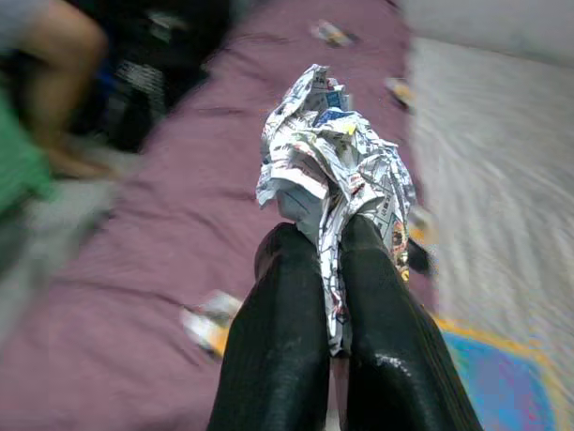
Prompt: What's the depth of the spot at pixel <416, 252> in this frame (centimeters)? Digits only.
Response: 53.6

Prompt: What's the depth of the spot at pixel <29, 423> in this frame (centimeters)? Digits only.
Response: 34.4

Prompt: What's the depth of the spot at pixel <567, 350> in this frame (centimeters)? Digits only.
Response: 47.0

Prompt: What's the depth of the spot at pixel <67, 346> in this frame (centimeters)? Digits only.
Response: 37.5

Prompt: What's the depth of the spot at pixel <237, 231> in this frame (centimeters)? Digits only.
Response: 49.8

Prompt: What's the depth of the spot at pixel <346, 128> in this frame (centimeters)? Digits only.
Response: 10.5

